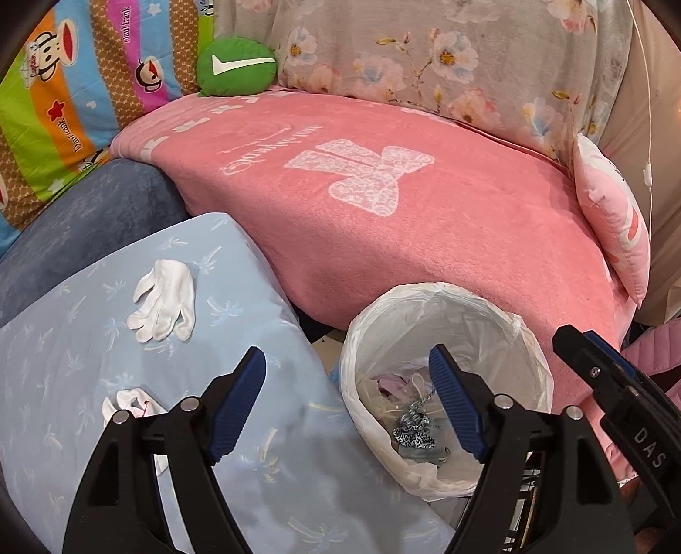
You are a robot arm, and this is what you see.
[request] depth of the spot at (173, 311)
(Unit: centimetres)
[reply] 26.8cm.
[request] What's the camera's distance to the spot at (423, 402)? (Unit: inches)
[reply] 15.0in.
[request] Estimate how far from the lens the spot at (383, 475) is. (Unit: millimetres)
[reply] 189mm.
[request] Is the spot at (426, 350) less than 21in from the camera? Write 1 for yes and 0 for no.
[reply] 1
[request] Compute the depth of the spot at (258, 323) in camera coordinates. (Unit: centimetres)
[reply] 28.7cm.
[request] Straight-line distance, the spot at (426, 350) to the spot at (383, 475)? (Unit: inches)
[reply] 9.8in.
